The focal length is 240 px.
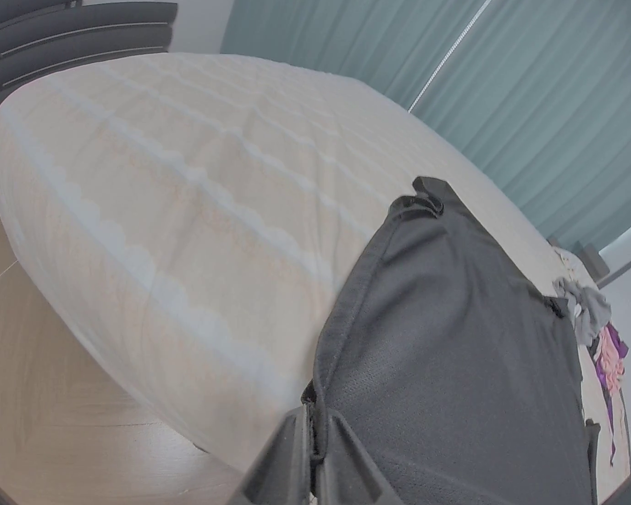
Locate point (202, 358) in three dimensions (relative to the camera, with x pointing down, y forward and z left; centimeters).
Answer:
(5.1, 10.1, 5.6)

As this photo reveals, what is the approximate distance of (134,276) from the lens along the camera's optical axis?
10.9cm

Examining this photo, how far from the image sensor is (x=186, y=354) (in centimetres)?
10.1

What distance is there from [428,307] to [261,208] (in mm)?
149

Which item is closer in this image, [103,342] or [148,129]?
[103,342]

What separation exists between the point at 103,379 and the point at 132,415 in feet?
0.314

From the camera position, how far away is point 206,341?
10.5 centimetres

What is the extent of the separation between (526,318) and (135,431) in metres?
0.687

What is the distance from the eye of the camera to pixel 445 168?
567 mm

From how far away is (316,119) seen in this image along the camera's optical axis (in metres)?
0.351

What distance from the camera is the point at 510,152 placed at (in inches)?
47.38

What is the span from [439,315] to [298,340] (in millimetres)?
119

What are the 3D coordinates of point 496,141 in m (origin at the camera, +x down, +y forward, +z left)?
(-0.733, 1.217, -1.115)

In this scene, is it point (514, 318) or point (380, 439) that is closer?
point (380, 439)

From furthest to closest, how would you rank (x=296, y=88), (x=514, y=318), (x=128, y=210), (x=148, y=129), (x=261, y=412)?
(x=296, y=88)
(x=514, y=318)
(x=148, y=129)
(x=128, y=210)
(x=261, y=412)

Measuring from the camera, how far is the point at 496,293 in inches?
9.71

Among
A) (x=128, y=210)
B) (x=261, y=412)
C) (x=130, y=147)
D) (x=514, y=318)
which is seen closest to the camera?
(x=261, y=412)

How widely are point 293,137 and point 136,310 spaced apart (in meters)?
0.247

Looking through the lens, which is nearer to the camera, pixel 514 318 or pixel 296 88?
pixel 514 318

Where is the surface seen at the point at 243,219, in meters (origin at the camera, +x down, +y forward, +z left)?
(-0.024, 0.162, 0.049)

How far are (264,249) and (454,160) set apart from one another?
0.855 m

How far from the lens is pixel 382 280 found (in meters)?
0.172

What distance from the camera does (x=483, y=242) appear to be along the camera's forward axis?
1.057 ft
